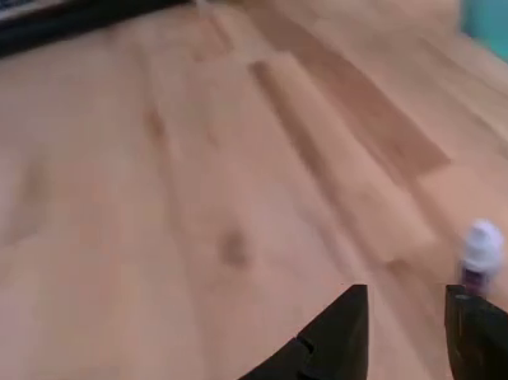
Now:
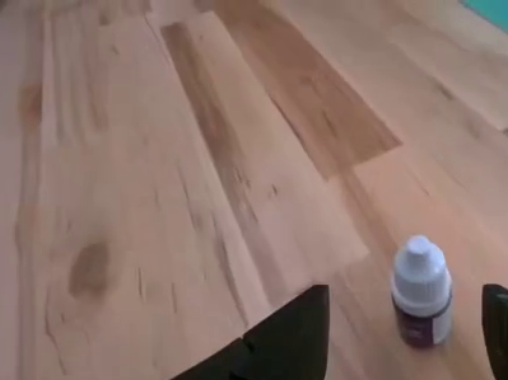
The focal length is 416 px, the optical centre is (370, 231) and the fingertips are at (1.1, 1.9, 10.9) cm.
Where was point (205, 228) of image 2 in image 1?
[312, 221]
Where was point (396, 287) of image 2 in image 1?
[468, 255]
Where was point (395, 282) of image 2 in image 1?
[463, 252]
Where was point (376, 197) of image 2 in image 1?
[436, 200]
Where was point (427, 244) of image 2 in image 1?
[487, 225]
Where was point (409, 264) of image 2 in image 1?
[480, 239]
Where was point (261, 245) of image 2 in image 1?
[356, 233]
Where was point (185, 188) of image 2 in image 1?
[290, 193]
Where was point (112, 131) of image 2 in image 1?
[226, 151]
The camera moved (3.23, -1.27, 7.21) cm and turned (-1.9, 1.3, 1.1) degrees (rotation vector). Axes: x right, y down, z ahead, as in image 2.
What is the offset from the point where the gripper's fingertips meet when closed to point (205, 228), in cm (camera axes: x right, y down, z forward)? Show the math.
Same point in image 1: (312, 221)
Lens distortion: small
With the camera's turn undone = (312, 221) rotated by (1.9, -1.3, -1.1) degrees = (302, 208)
Parallax in x = 302 − 205 = 97 px
Pixels from centre = 302 − 370 = -68 px
Depth = (focal length × move right − pixels from centre × move ahead) ÷ parallax = (416 × 3.23 − (-68) × 7.21) ÷ 97 = (1343.68 − (-490.28)) ÷ 97 = 1833.96 ÷ 97 = 18.9 cm
Right of the camera = (x − centre x) × depth ÷ focal length = (205 − 370) × 18.9 ÷ 416 = -7.5 cm
Down from the camera = (y − centre y) × depth ÷ focal length = (228 − 231) × 18.9 ÷ 416 = -0.1 cm
From the fingertips = (right, down, depth) − fingertips = (-7.5, -0.1, 18.9) − (1.1, 1.9, 10.9) = (-8.6, -2.0, 8.0) cm
Between the fingers? no
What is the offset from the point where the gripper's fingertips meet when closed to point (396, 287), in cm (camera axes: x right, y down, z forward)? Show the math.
Same point in image 1: (468, 255)
Lens distortion: small
With the camera's turn undone = (468, 255) rotated by (1.9, -1.3, -1.1) degrees = (458, 239)
Parallax in x = 458 − 396 = 62 px
Pixels from centre = 458 − 370 = 88 px
Depth = (focal length × move right − pixels from centre × move ahead) ÷ parallax = (416 × 3.23 − 88 × 7.21) ÷ 62 = (1343.68 − 634.48) ÷ 62 = 709.2 ÷ 62 = 11.4 cm
Right of the camera = (x − centre x) × depth ÷ focal length = (396 − 370) × 11.4 ÷ 416 = 0.7 cm
Down from the camera = (y − centre y) × depth ÷ focal length = (287 − 231) × 11.4 ÷ 416 = 1.5 cm
From the fingertips = (right, down, depth) − fingertips = (0.7, 1.5, 11.4) − (1.1, 1.9, 10.9) = (-0.4, -0.4, 0.5) cm
Between the fingers? maybe
